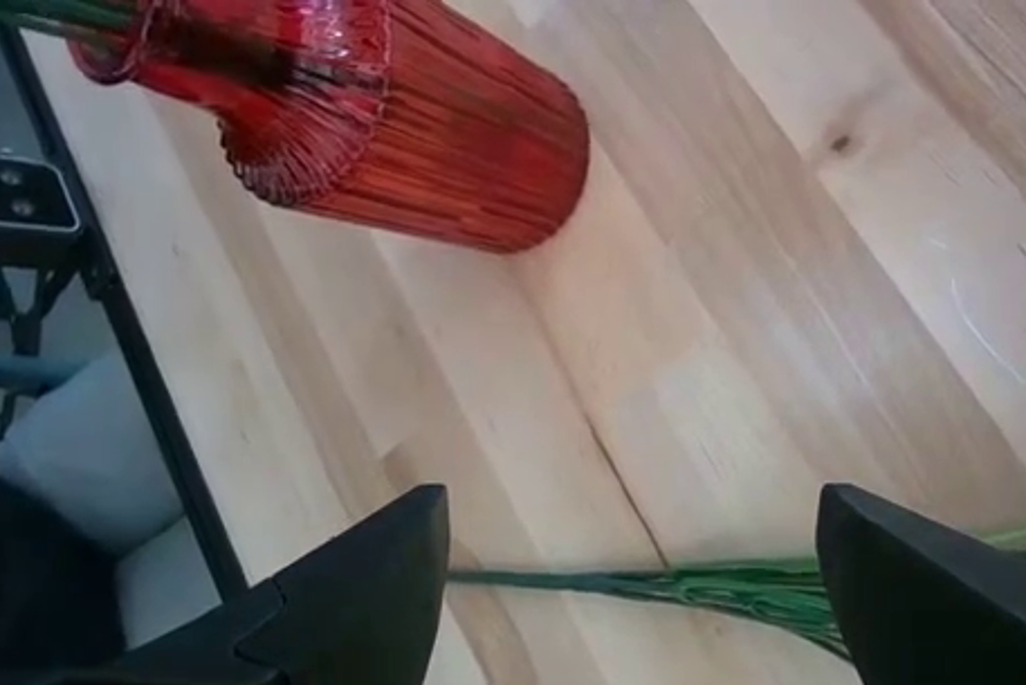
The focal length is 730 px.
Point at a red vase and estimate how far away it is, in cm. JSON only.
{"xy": [396, 102], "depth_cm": 15.7}
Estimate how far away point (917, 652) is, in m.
0.083
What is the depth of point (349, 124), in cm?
15.4
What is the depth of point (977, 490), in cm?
17.4
